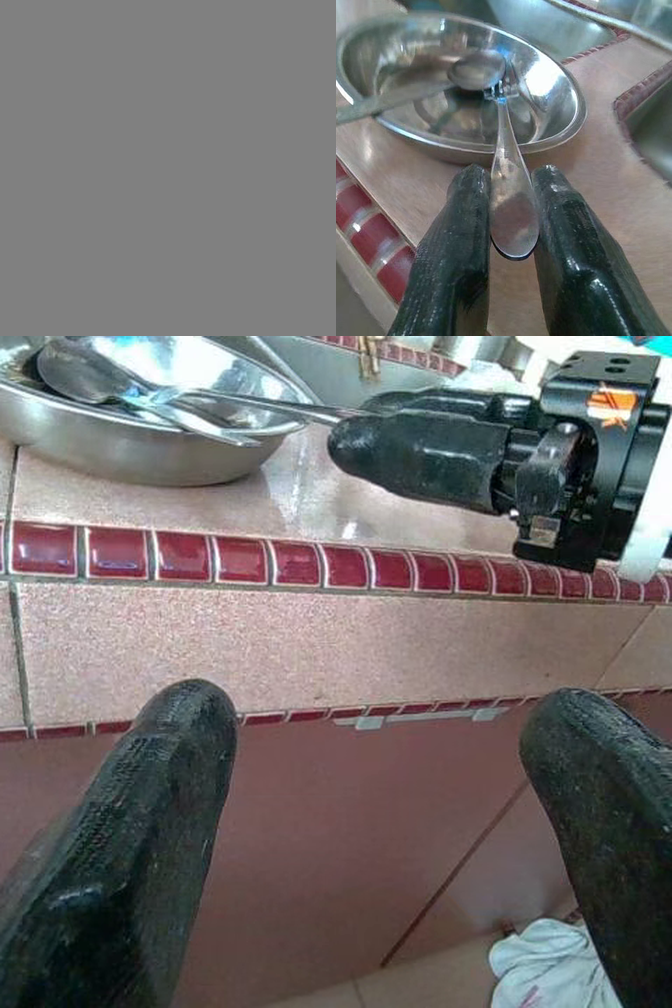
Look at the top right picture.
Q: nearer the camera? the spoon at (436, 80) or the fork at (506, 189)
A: Closer: the fork
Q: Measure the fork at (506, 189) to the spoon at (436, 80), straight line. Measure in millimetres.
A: Somewhere around 131 millimetres.
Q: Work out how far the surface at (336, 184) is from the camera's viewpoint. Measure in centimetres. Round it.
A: Roughly 12 centimetres.
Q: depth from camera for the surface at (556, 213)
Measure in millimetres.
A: It's 70 millimetres away.
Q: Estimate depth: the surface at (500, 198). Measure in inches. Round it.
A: Close to 4 inches.
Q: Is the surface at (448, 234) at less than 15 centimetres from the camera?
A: Yes.
